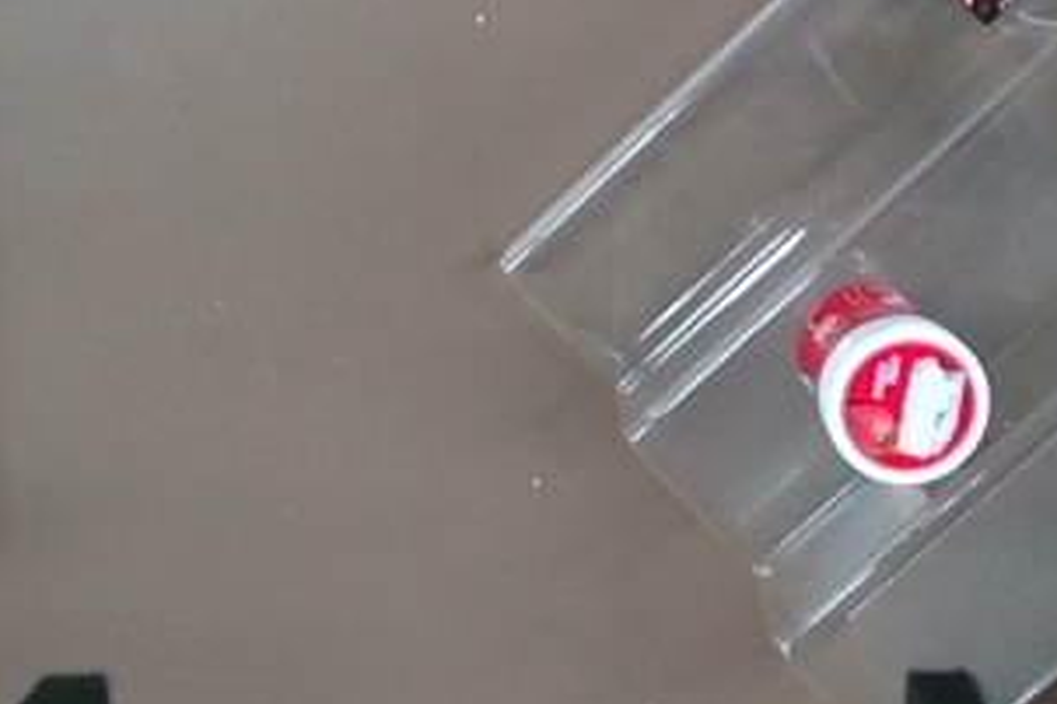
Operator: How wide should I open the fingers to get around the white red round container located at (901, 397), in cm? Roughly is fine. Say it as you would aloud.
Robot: Five centimetres
